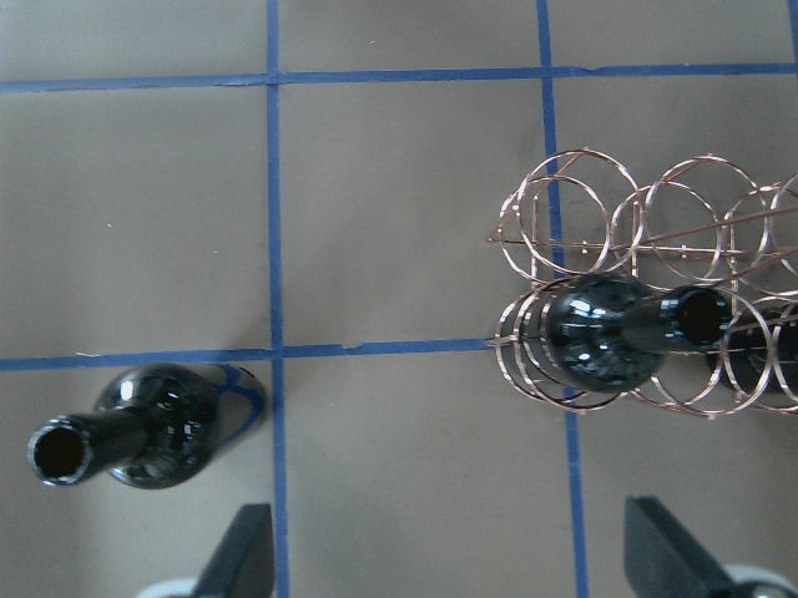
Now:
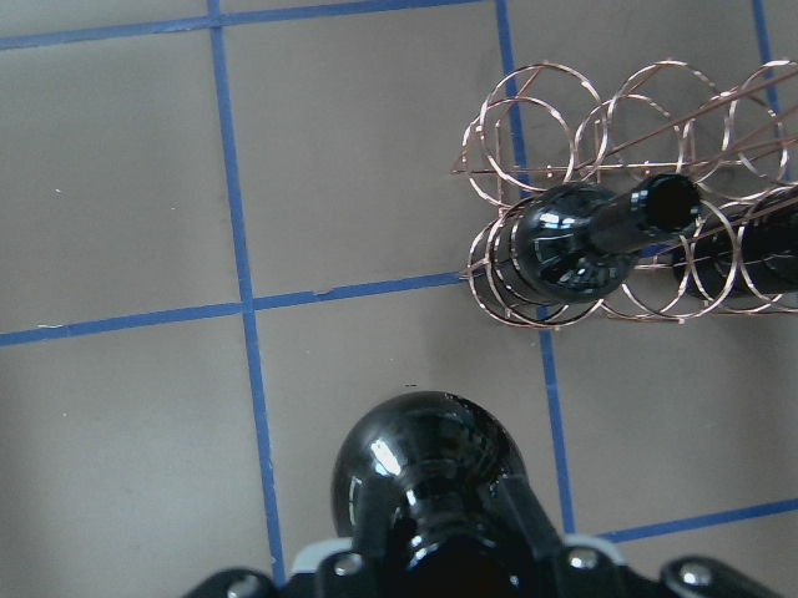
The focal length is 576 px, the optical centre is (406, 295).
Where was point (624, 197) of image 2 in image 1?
[654, 300]
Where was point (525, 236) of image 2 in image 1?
[555, 319]
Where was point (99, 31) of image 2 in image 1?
[166, 82]
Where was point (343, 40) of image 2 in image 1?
[394, 106]
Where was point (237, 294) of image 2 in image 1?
[268, 341]
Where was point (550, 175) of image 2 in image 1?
[585, 251]
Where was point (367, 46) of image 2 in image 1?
[416, 114]
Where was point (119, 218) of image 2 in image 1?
[164, 259]
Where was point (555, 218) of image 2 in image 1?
[586, 306]
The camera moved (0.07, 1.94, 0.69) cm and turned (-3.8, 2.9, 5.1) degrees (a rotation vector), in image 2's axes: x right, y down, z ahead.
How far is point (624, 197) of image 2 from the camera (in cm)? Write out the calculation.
In image 1: (654, 300)
Lens distortion: small
Without the rotation = (654, 300) rotated by (3.8, -2.9, -5.1) degrees = (619, 242)
Shift in y = 242 − 197 = 45 px
Pixels from centre = 242 − 295 = -53 px
Depth = (focal length × move down − pixels from centre × move ahead) ÷ shift = (576 × 1.94 − (-53) × 0.69) ÷ 45 = (1117.44 − (-36.57)) ÷ 45 = 1154.01 ÷ 45 = 25.6 cm
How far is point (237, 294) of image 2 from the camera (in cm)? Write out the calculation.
In image 1: (268, 341)
Lens distortion: small
Without the rotation = (268, 341) rotated by (3.8, -2.9, -5.1) degrees = (240, 317)
Shift in y = 317 − 294 = 23 px
Pixels from centre = 317 − 295 = 22 px
Depth = (focal length × move down − pixels from centre × move ahead) ÷ shift = (576 × 1.94 − 22 × 0.69) ÷ 23 = (1117.44 − 15.18) ÷ 23 = 1102.26 ÷ 23 = 47.9 cm
